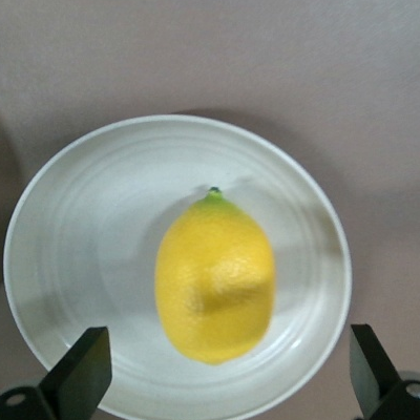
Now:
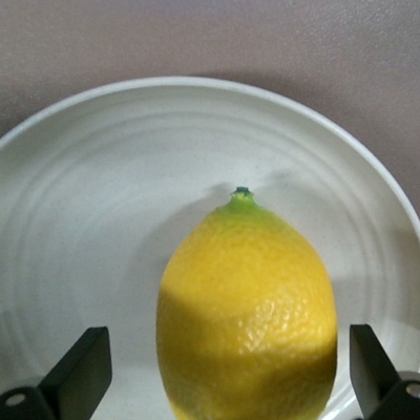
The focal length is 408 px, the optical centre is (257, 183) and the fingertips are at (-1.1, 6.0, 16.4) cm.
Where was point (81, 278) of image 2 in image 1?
[104, 250]
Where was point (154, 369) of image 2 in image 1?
[154, 316]
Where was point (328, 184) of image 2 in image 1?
[276, 186]
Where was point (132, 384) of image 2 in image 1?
[139, 332]
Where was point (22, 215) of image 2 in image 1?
[65, 205]
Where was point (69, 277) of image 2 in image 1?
[96, 249]
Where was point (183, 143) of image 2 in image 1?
[176, 156]
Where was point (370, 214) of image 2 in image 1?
[305, 207]
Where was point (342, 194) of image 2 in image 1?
[286, 193]
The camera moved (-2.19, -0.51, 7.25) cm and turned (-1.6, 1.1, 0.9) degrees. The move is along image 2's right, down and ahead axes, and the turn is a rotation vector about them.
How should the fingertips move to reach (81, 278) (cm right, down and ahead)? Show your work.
Same point in image 1: (104, 250)
Lens distortion: small
With the camera's turn undone = (104, 250) rotated by (1.6, -1.1, -0.9) degrees = (97, 241)
Parallax in y = 241 − 278 = -37 px
Pixels from centre = 241 − 183 = 58 px
Depth = (focal length × move down − pixels from centre × move ahead) ÷ parallax = (408 × (-0.51) − 58 × 7.25) ÷ (-37) = (-208.08 − 420.5) ÷ (-37) = -628.58 ÷ (-37) = 17.0 cm
Right of the camera = (x − centre x) × depth ÷ focal length = (81 − 257) × 17.0 ÷ 408 = -7.3 cm
Down from the camera = (y − centre y) × depth ÷ focal length = (278 − 183) × 17.0 ÷ 408 = 4.0 cm
Offset = (right, down, depth) − fingertips = (-7.3, 4.0, 17.0) − (-1.1, 6.0, 16.4) = (-6.2, -2.0, 0.6) cm
Between the fingers? no
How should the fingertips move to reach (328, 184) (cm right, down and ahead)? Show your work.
Same point in image 1: (276, 186)
Lens distortion: small
With the camera's turn undone = (276, 186) rotated by (1.6, -1.1, -0.9) degrees = (268, 174)
Parallax in x = 268 − 328 = -60 px
Pixels from centre = 268 − 257 = 11 px
Depth = (focal length × move right − pixels from centre × move ahead) ÷ parallax = (408 × (-2.19) − 11 × 7.25) ÷ (-60) = (-893.52 − 79.75) ÷ (-60) = -973.27 ÷ (-60) = 16.2 cm
Right of the camera = (x − centre x) × depth ÷ focal length = (328 − 257) × 16.2 ÷ 408 = 2.8 cm
Down from the camera = (y − centre y) × depth ÷ focal length = (184 − 183) × 16.2 ÷ 408 = 0.0 cm
Offset = (right, down, depth) − fingertips = (2.8, 0.0, 16.2) − (-1.1, 6.0, 16.4) = (3.9, -6.0, -0.2) cm
Between the fingers? no
